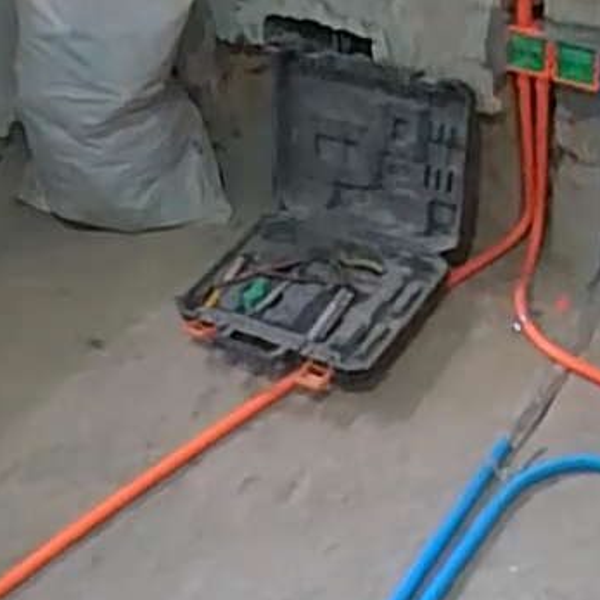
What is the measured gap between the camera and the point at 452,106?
1.743 metres

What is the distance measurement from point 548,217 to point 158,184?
73.2cm

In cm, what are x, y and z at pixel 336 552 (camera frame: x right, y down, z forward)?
(5.3, 36.5, 151.7)

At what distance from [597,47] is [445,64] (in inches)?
13.47

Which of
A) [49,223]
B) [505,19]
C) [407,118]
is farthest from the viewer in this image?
[49,223]

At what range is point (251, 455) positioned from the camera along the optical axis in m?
1.654

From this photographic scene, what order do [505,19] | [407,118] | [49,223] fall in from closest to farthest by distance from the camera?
[505,19] → [407,118] → [49,223]

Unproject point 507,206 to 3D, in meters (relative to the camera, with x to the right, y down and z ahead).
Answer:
(0.391, -0.176, 1.912)

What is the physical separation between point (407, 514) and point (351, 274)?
1.670 ft

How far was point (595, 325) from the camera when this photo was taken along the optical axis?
1794mm

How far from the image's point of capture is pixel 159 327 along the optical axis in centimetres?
183.0

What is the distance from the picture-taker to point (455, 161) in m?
1.836

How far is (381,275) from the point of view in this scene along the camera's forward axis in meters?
1.871

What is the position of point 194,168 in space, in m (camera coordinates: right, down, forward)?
(-0.198, -0.247, 1.915)

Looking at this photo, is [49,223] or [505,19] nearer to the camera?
[505,19]

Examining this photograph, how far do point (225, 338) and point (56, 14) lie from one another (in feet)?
1.948

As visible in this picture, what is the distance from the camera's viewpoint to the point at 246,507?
1.586 meters

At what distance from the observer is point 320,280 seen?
6.092 ft

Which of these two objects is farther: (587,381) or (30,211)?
(30,211)

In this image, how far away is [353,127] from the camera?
74.83 inches

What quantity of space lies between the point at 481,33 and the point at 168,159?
2.027ft

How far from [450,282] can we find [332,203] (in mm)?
273

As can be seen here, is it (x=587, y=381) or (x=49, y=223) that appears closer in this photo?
(x=587, y=381)
